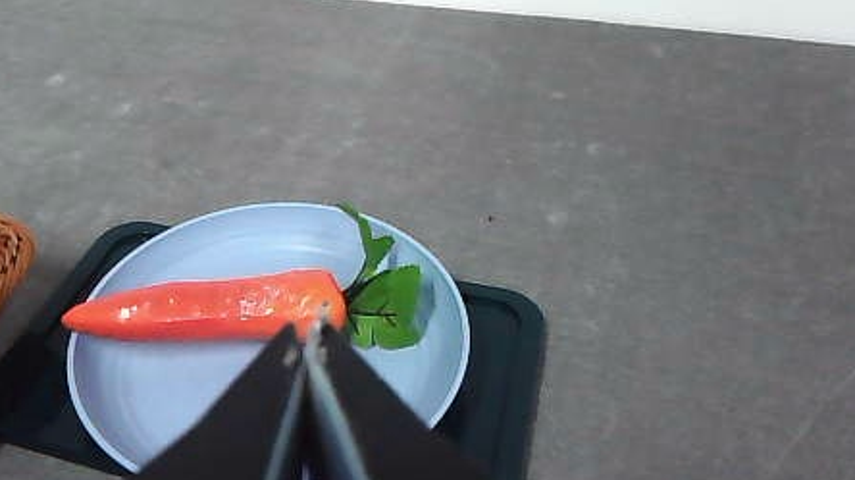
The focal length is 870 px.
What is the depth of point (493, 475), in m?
0.391
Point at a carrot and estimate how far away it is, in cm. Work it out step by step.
Pixel: (241, 307)
Edge pixels: (64, 325), (342, 297)
Size in pixels = sqrt((342 - 64)^2 + (325 - 297)^2) = 279 px
Physical size: about 13.7 cm
Depth = focal length * physical size / size in pixels = 870 * 13.7 / 279 = 42.7 cm
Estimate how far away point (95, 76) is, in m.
0.713
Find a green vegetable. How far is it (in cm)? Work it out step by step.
Pixel: (382, 297)
Edge pixels: (357, 277), (421, 273)
Size in pixels = sqrt((421 - 357)^2 + (277 - 273)^2) = 64 px
Physical size: about 3.3 cm
Depth = focal length * physical size / size in pixels = 870 * 3.3 / 64 = 44.9 cm
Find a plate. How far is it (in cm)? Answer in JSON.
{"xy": [139, 394], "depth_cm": 43.2}
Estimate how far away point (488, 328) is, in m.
0.465
